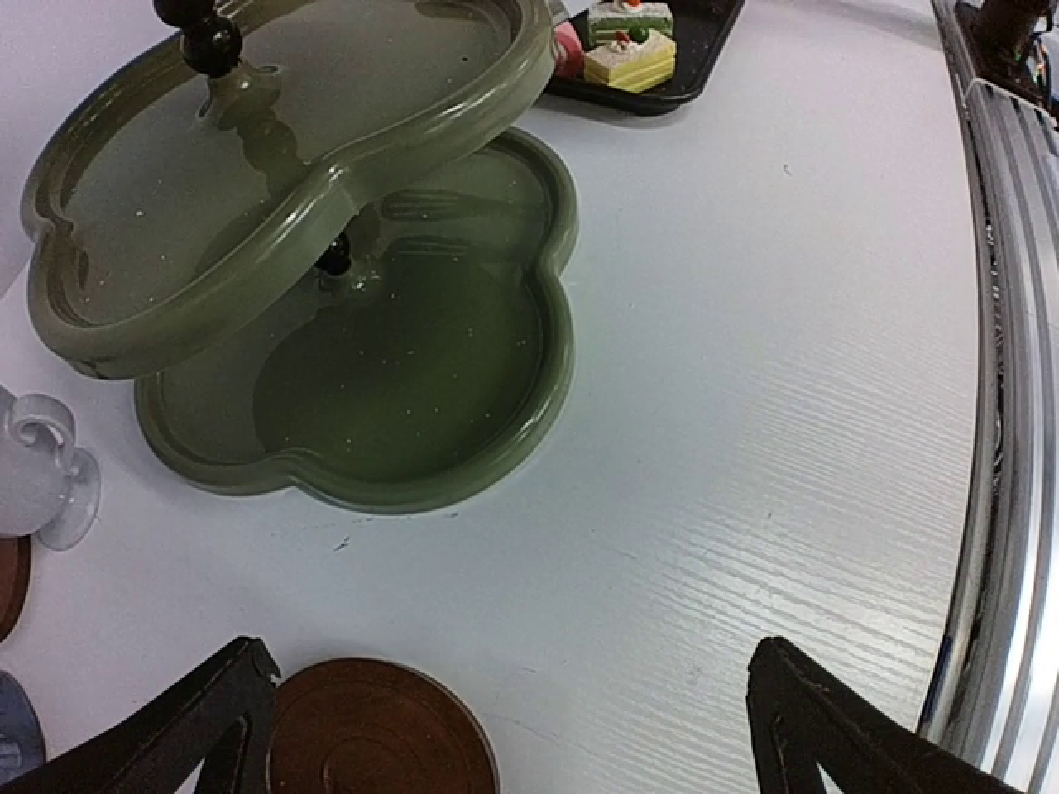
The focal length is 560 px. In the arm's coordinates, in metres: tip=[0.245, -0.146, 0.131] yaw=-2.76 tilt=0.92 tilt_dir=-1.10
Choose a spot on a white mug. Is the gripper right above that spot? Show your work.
White mug: pixel (50, 478)
Going straight down, the gripper lands at: (547, 666)
Gap right in the image ≈ -0.253 m
Gap up in the image ≈ 0.063 m
Image right, in the arm's axes = (cos(yaw), sin(yaw)) = (cos(-2.76), sin(-2.76)) = (-0.928, -0.372)
Image up, in the arm's axes = (-sin(yaw), cos(yaw)) = (0.372, -0.928)
Move = gap right * image right + gap up * image up = -0.253 * (-0.928, -0.372) + 0.063 * (0.372, -0.928) = (0.258, 0.036) m
Goal = tip + move = (0.245, -0.146) + (0.258, 0.036) = (0.503, -0.110) m
Length of the move = sqrt(0.258^2 + 0.036^2) = 0.260 m
Lined up (within 0.02 m)? 0.260 >= 0.02, so no
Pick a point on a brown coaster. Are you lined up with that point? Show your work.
Brown coaster: pixel (366, 727)
Going straight down, the gripper lands at: (547, 666)
Gap right in the image ≈ -0.074 m
Gap up in the image ≈ -0.029 m
Image right, in the arm's axes = (cos(yaw), sin(yaw)) = (cos(-2.76), sin(-2.76)) = (-0.928, -0.372)
Image up, in the arm's axes = (-sin(yaw), cos(yaw)) = (0.372, -0.928)
Move = gap right * image right + gap up * image up = -0.074 * (-0.928, -0.372) + (-0.029) * (0.372, -0.928) = (0.058, 0.054) m
Goal = tip + move = (0.245, -0.146) + (0.058, 0.054) = (0.303, -0.092) m
Length of the move = sqrt(0.058^2 + 0.054^2) = 0.079 m
Lined up (within 0.02 m)? 0.079 >= 0.02, so no
